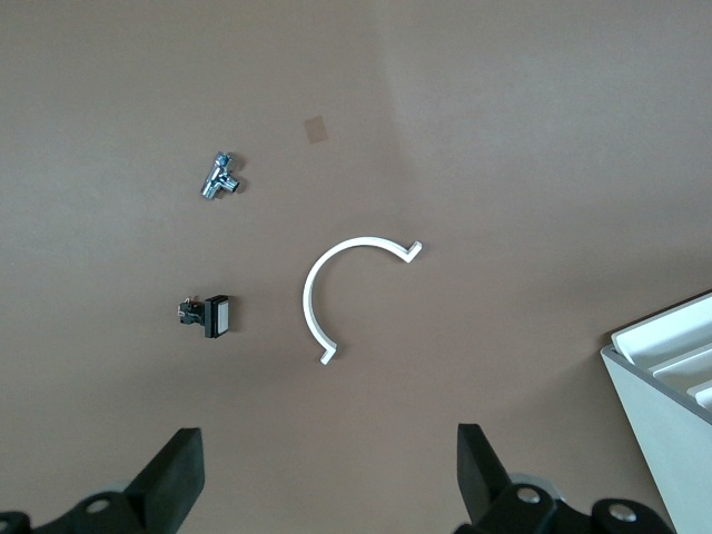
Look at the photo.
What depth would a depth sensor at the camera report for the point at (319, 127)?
About 53 cm.
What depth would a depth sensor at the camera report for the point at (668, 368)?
About 48 cm.
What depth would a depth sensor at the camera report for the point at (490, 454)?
About 12 cm.
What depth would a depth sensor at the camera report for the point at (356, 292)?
About 56 cm.
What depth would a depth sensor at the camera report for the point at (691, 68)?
About 50 cm.
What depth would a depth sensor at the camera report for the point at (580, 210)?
About 53 cm.
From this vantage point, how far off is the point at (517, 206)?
About 54 cm.
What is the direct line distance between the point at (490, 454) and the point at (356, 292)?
About 44 cm.
